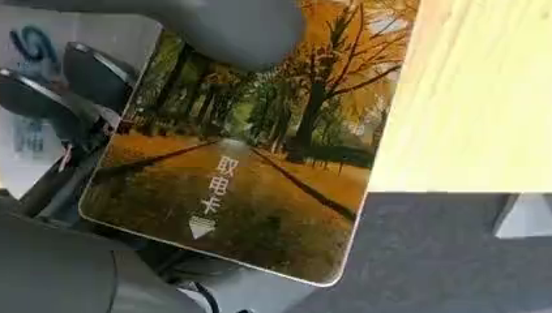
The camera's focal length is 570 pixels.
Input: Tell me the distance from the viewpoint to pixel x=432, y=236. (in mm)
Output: Roughly 1529 mm from the viewpoint.
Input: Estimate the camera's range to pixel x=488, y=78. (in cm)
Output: It's about 24.9 cm away.
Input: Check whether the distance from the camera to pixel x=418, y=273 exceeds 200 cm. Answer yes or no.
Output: no
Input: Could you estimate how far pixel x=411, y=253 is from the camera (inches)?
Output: Maybe 60.7 in.
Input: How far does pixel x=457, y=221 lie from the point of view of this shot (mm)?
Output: I'd say 1535 mm.
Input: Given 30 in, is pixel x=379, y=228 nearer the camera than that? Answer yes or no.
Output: no
